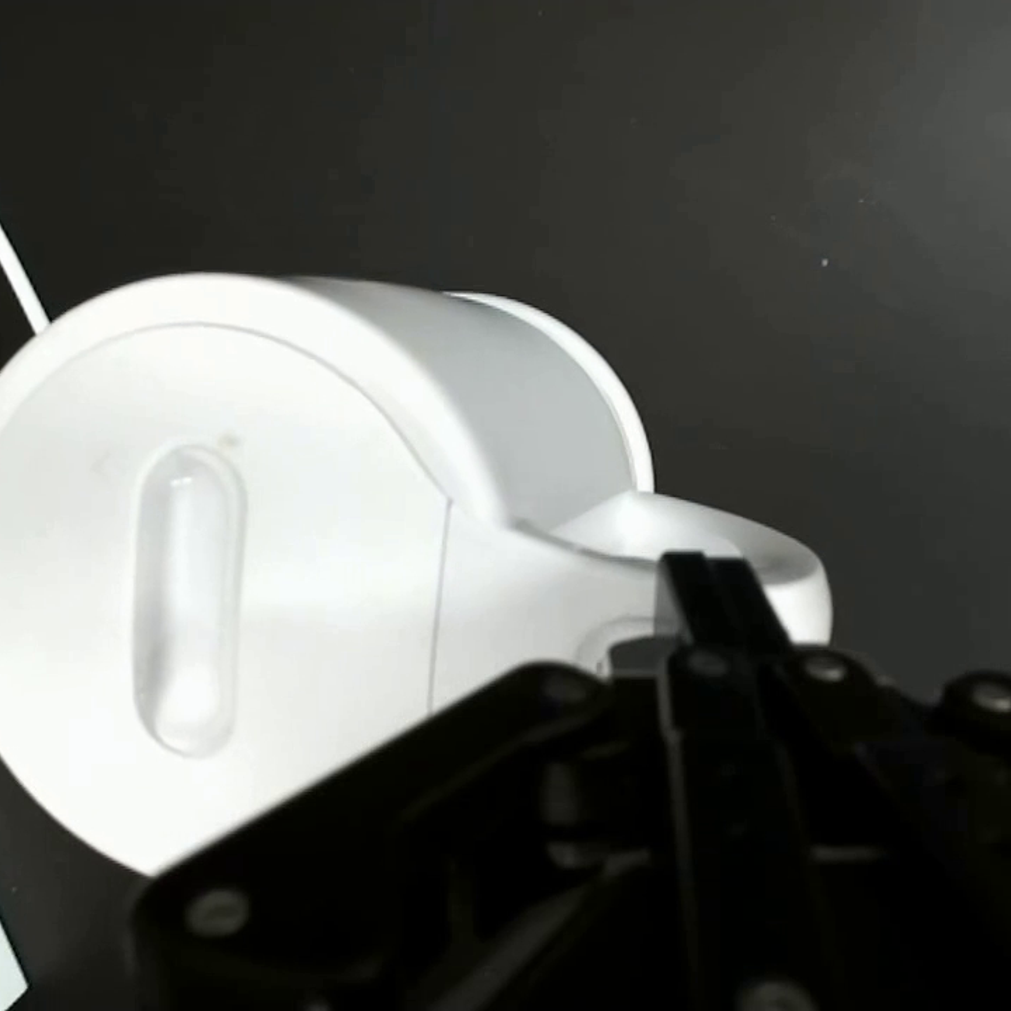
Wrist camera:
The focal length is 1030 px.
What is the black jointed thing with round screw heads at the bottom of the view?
your gripper
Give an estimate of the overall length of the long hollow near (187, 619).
6.0 centimetres
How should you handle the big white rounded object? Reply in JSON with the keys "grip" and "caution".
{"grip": "close the jaws gently on the narrower protruding part", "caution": "the surface is smooth and may slip, so lift slowly"}
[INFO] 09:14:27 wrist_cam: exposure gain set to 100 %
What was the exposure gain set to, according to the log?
100 %
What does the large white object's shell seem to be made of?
smooth plastic
